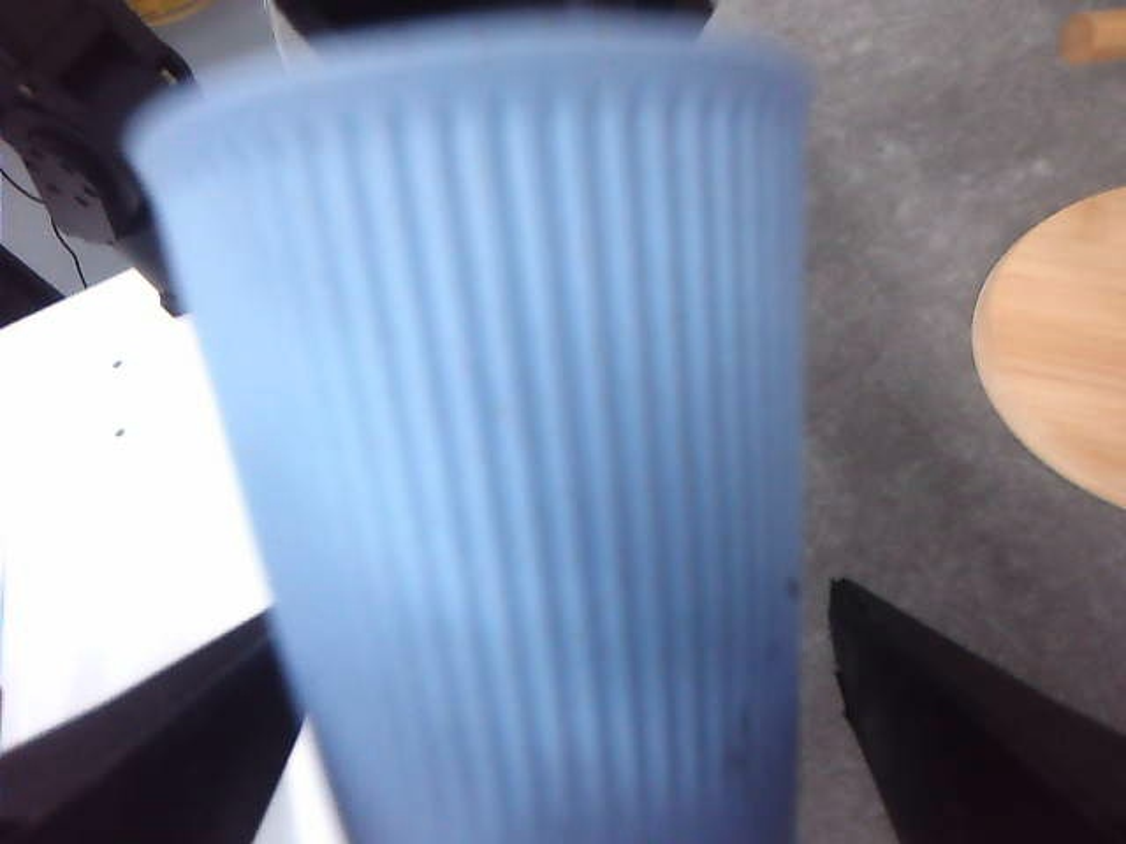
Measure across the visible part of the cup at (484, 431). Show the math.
True span ≈ 5.8 cm
Edge pixels: (227, 431), (799, 431)
Apparent span = 799 − 227 = 572 px
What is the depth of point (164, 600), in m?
0.345
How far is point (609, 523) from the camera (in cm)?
7.1
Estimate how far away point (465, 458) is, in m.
0.068
